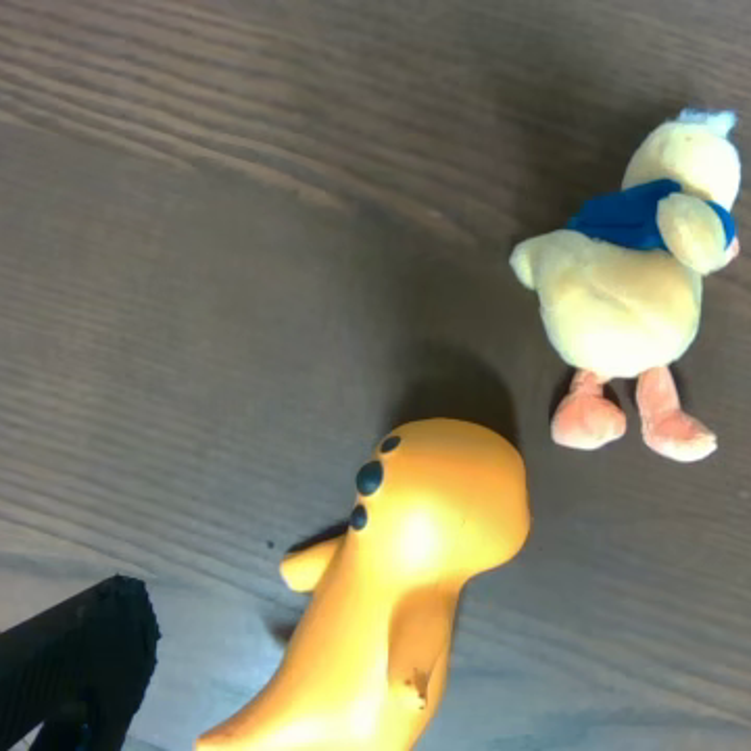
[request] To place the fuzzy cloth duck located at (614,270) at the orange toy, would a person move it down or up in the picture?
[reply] down
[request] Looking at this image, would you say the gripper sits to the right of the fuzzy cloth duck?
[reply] no
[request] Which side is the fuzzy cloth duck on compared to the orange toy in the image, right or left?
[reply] right
